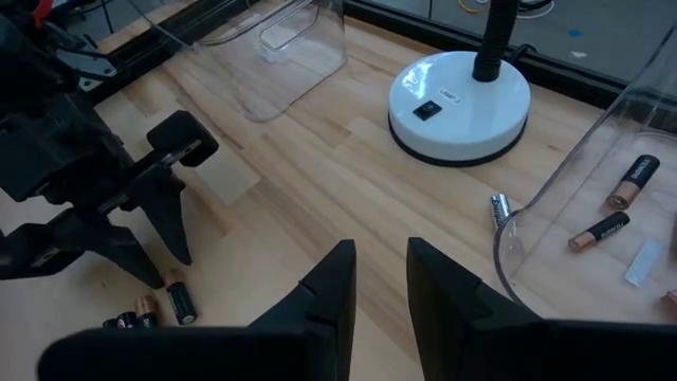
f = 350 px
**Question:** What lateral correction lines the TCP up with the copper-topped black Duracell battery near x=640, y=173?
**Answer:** 20.5 cm to the right

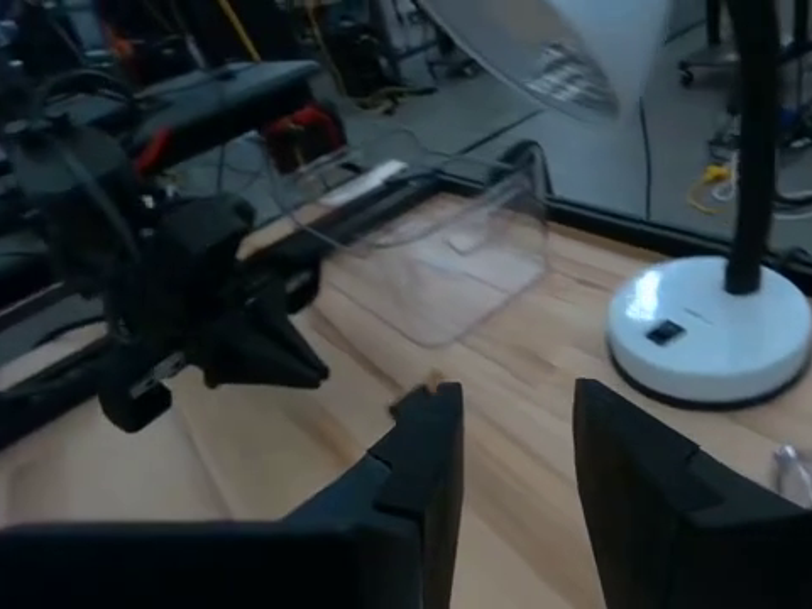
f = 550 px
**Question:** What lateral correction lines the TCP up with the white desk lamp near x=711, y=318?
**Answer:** 15.5 cm to the right

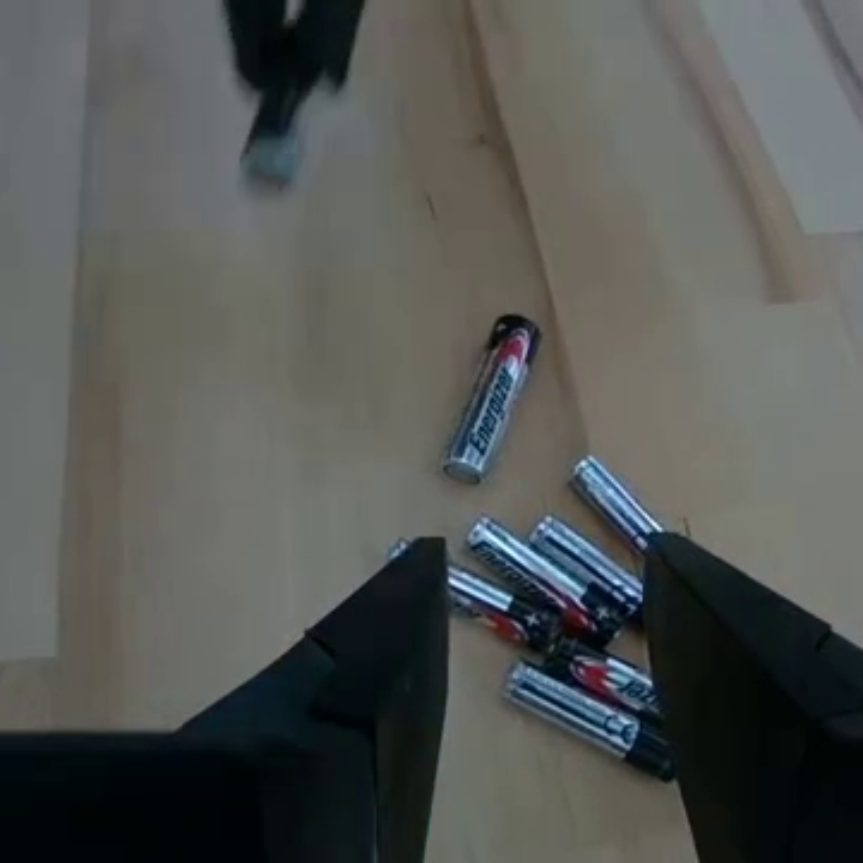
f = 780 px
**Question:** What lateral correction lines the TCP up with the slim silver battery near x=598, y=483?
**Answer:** 2.7 cm to the right

